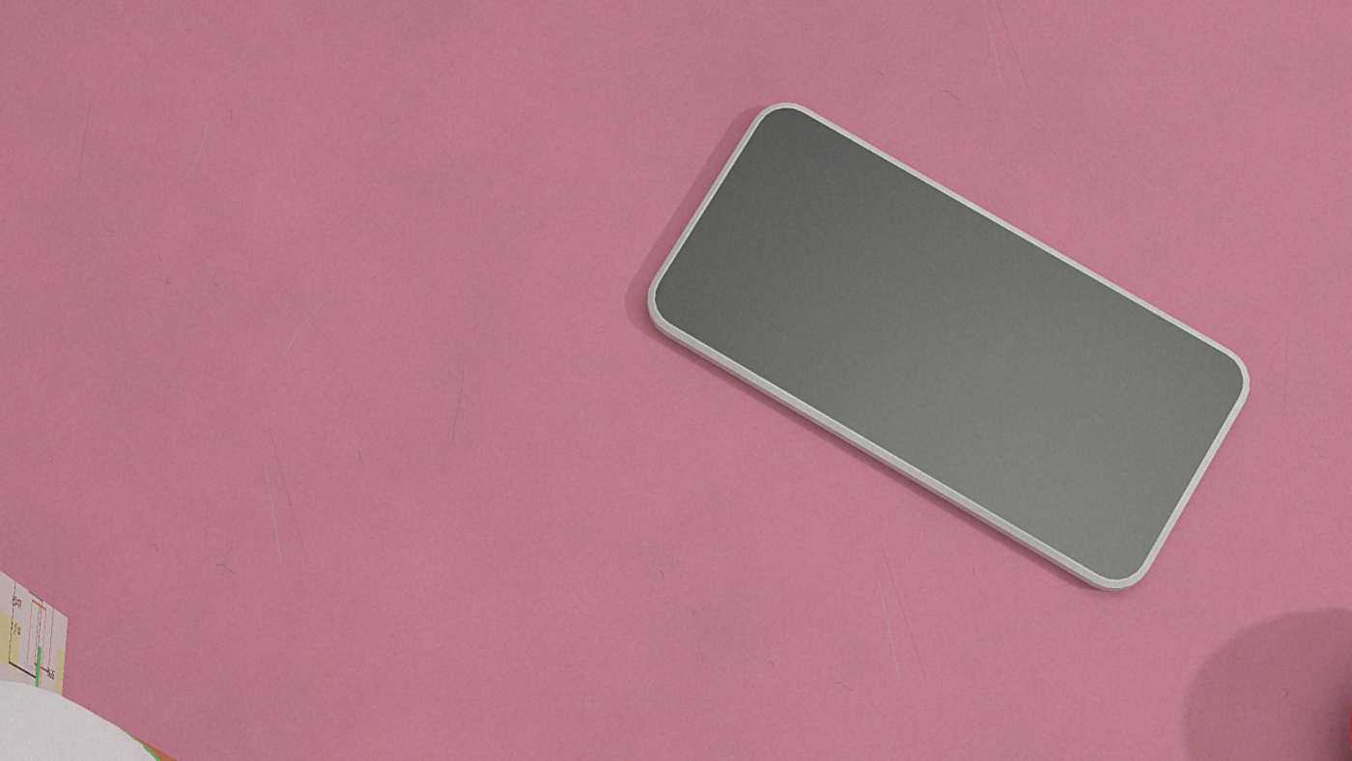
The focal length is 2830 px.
What's the z-distance of the phone near <949, 346> from the camera?

76.5 centimeters

please estimate depth for the spot at pixel <794, 329>

76.6 centimeters

dist the spot at pixel <113, 23> to the phone near <949, 346>?

25.1 centimeters

Estimate how far from the lens the spot at pixel <76, 631> is.

75.6 centimeters

Tell me if the spot at pixel <919, 223> is nearer to the camera than 200 centimeters.

yep

Give me the depth of the spot at pixel <794, 290>.

76.9 centimeters

Tell me the distance from the camera to the spot at pixel <13, 660>.

69.7 centimeters

